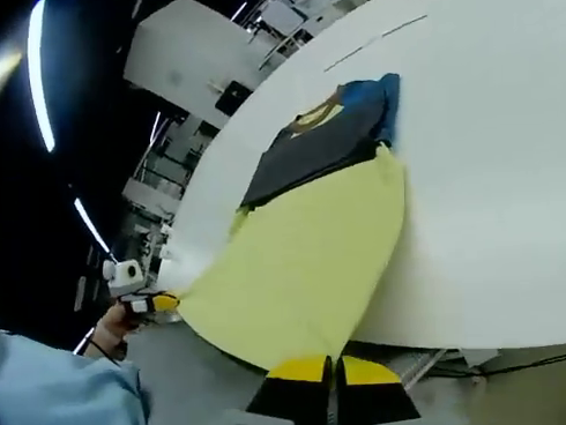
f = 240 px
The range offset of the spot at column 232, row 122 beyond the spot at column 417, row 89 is 111.5cm.
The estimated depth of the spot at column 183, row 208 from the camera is 150.1cm.
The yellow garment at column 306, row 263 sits 21.7cm from the camera.
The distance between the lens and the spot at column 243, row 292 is 26.7cm.
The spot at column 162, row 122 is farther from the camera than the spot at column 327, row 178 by 467.9cm.
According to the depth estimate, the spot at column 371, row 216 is 19.8cm from the camera.
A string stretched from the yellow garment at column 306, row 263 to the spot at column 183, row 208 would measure 145.5cm.
